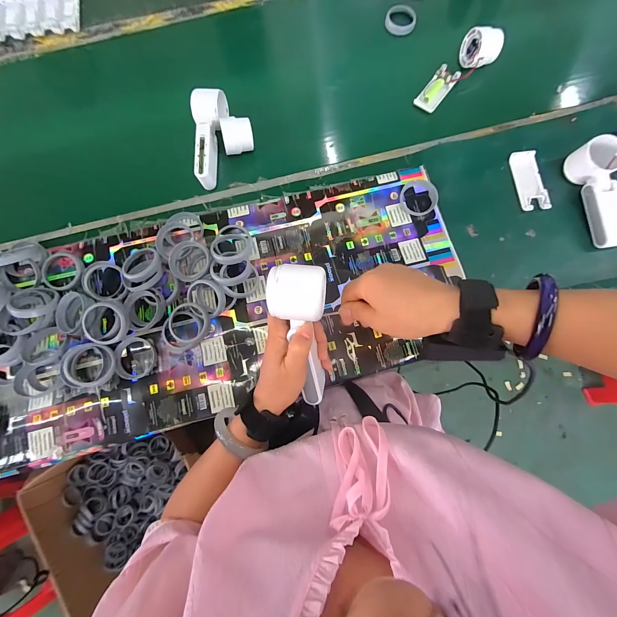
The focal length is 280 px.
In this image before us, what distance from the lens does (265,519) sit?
24.6 cm

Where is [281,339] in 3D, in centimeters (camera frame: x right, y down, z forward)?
(-3.0, 3.4, 30.4)

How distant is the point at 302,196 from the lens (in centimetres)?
47.3

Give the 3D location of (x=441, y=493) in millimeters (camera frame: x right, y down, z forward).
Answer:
(103, 143, 219)

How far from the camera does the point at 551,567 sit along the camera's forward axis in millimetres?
158

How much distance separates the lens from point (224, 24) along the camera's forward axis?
1024 millimetres

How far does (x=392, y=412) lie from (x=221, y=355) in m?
0.273

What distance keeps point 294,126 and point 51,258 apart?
1303 millimetres

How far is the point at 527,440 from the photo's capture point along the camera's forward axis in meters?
1.053

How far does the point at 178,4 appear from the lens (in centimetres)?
56.9

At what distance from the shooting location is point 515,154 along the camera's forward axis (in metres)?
0.478

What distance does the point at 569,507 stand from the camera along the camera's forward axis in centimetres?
17.8

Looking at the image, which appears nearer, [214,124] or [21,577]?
[214,124]

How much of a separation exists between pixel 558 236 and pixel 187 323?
0.615 meters

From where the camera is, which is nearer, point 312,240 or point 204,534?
point 204,534

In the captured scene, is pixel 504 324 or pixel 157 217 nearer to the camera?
pixel 504 324

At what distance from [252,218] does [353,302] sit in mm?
257

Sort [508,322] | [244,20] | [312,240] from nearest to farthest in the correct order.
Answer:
[508,322], [312,240], [244,20]

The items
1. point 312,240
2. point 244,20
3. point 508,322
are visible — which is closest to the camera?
point 508,322

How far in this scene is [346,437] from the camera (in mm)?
300

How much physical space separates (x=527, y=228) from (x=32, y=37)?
98.5 cm

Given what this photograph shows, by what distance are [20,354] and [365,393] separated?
1.678 feet

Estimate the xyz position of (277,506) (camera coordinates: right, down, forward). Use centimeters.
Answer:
(-2.8, 18.1, 25.8)
